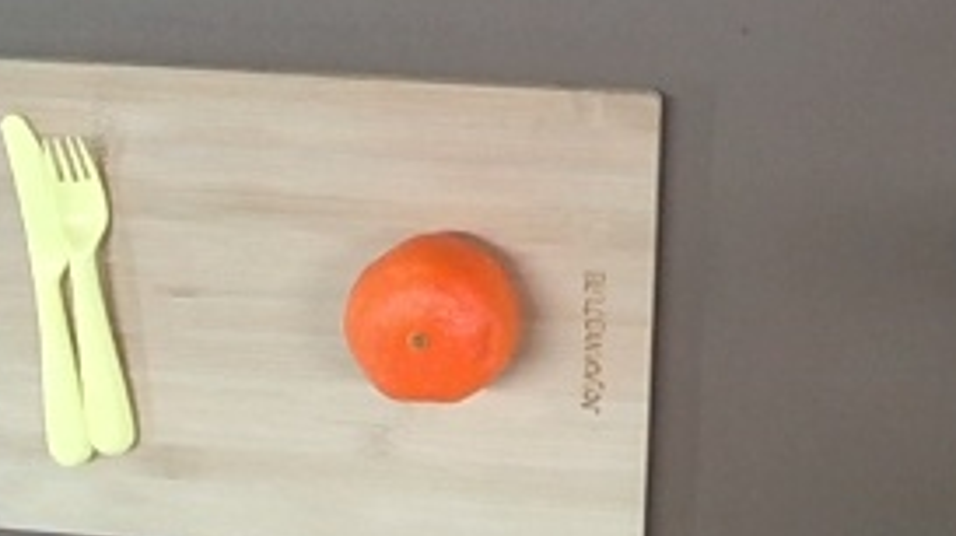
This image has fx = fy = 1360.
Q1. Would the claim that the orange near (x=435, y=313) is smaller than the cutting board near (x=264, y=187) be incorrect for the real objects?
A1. no

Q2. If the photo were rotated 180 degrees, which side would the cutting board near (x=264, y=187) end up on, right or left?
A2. right

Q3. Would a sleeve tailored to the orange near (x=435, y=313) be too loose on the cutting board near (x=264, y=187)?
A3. no

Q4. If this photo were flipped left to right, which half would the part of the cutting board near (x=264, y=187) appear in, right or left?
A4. right

